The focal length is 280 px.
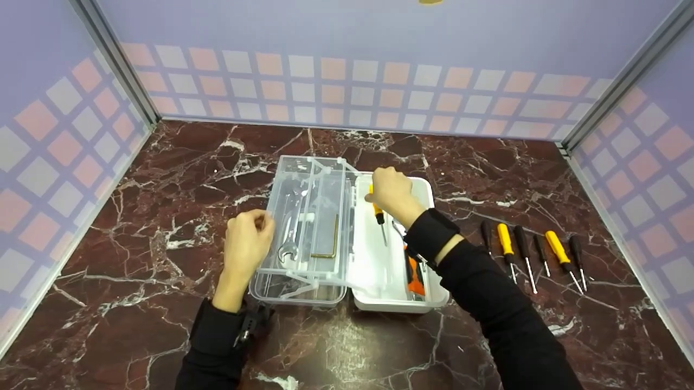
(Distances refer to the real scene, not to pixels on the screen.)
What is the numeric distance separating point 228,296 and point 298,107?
1.857 ft

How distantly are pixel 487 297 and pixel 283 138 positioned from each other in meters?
0.607

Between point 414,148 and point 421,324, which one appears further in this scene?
point 414,148

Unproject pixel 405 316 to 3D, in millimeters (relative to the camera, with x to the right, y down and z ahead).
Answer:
(97, 204, 500)

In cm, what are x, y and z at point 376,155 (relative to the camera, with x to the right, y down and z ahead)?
(6.9, -11.9, 74.3)

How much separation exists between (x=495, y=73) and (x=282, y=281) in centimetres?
68.7

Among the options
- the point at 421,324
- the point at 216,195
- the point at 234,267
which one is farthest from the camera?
the point at 216,195

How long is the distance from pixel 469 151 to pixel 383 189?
1.437ft

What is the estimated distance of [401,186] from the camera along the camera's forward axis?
45.4 cm

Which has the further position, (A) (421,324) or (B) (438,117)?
(B) (438,117)

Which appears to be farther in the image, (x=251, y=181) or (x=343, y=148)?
(x=343, y=148)

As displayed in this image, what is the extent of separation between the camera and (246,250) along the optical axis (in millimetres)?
389

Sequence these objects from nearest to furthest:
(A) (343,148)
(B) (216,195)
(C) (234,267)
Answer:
(C) (234,267)
(B) (216,195)
(A) (343,148)

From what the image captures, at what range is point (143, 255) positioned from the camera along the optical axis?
540mm

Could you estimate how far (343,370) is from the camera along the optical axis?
0.445 m

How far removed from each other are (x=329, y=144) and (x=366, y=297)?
1.449 ft

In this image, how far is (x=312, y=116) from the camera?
0.805 meters

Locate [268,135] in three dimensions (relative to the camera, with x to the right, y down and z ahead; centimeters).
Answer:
(-21.6, -17.3, 75.8)

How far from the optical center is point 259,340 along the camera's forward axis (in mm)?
464

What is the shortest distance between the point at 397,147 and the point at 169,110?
642mm

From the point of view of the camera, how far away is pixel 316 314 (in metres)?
0.495

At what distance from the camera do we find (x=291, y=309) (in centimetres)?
49.7

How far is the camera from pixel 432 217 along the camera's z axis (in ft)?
1.306
